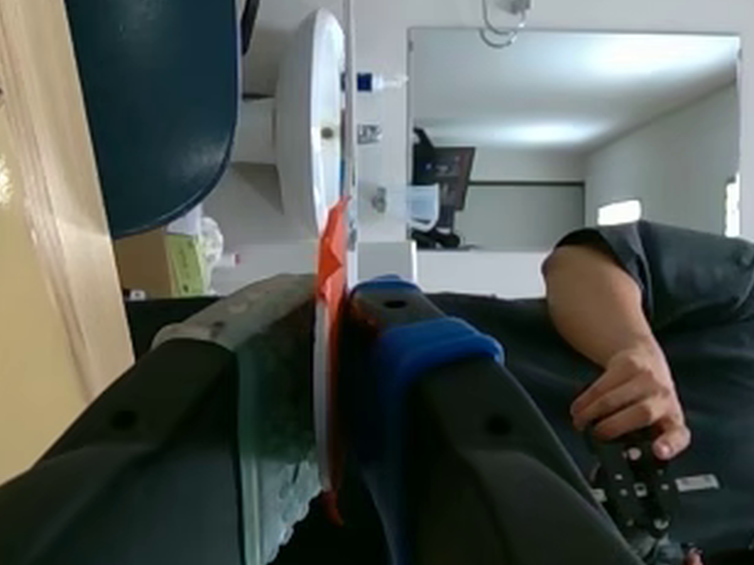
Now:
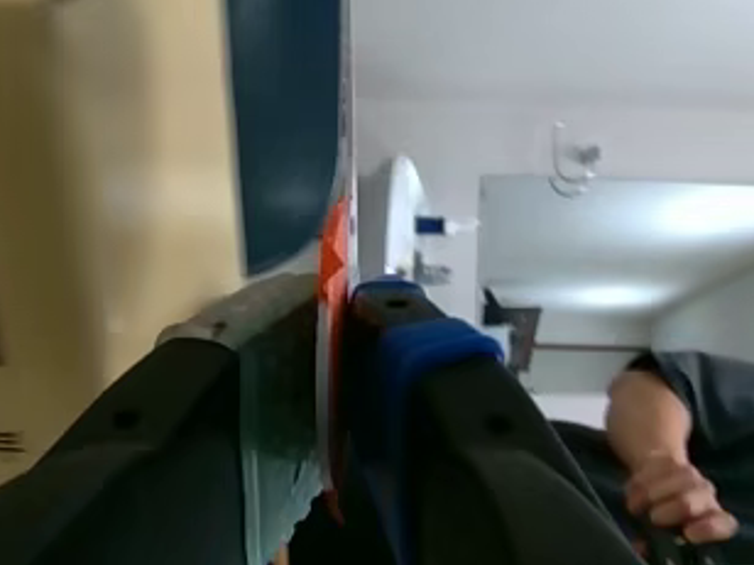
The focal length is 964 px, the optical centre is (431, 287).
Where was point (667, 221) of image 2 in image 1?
[598, 62]
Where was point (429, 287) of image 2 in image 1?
[357, 145]
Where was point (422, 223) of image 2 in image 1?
[347, 80]
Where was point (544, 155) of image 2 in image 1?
[473, 5]
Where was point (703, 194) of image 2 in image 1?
[635, 43]
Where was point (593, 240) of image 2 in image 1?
[524, 82]
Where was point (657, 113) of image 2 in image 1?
out of view
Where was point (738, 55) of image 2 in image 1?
out of view
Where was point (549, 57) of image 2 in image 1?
out of view
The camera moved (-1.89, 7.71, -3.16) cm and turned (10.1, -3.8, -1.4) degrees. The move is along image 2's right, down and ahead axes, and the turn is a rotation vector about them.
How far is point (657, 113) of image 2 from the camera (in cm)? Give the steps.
In image 1: out of view, so can't triangulate
Depth by eye ≈ 281.9 cm
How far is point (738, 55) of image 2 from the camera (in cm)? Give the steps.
In image 1: out of view, so can't triangulate
Depth by eye ≈ 246.0 cm
